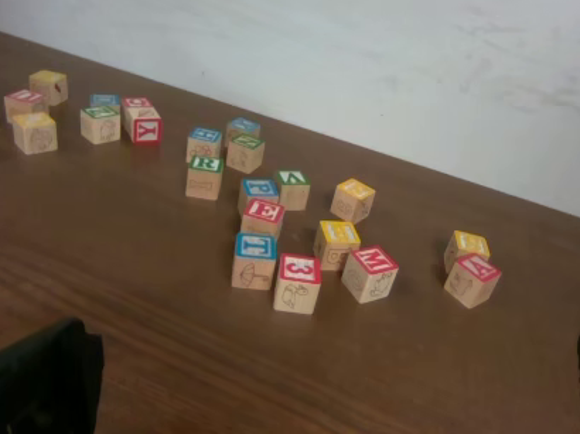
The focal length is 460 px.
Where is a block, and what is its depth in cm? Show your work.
Pixel: (299, 283)
Opposite edges: (294, 311), (301, 256)
Span in pixels = sqrt((301 - 294)**2 + (311 - 256)**2) = 55 px
True span ~ 4.0 cm
Depth = focal length * true span / span in pixels = 460 * 4.0 / 55 = 33.5 cm
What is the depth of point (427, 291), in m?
0.397
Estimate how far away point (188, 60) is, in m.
0.663
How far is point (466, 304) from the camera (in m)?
0.390
